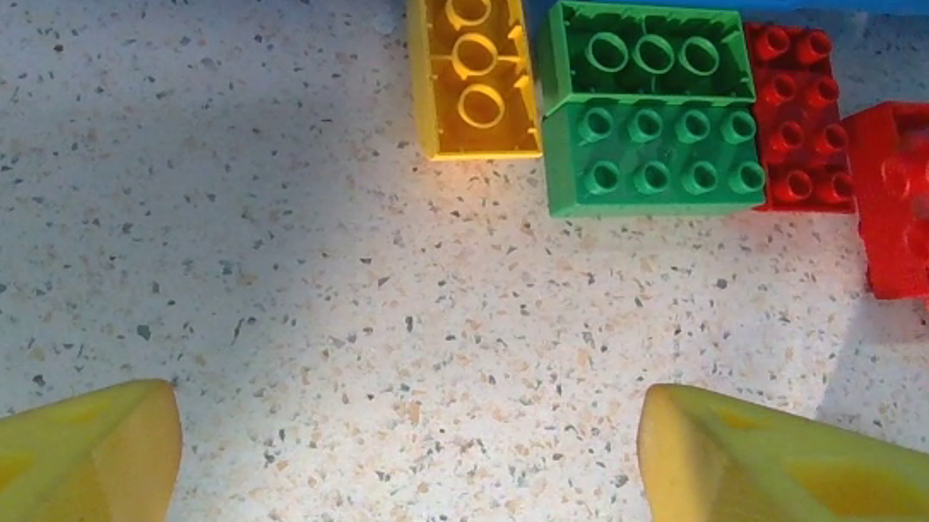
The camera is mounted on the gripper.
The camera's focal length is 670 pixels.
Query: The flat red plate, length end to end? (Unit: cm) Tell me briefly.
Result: Estimated 6.2 centimetres.
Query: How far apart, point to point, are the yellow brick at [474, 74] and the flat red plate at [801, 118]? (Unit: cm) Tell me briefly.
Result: Close to 11.1 centimetres.
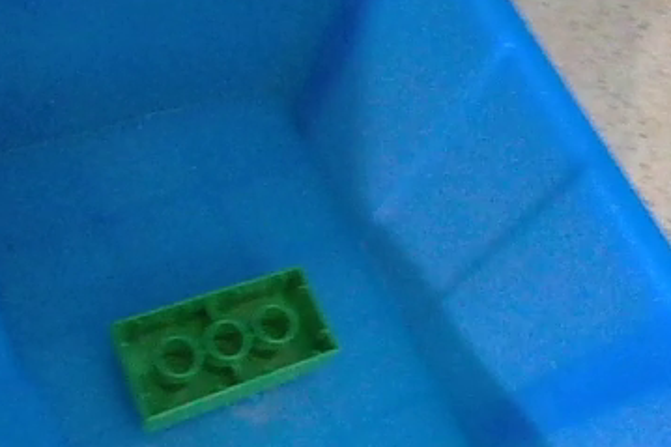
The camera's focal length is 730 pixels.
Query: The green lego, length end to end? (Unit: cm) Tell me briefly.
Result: Estimated 6.5 centimetres.
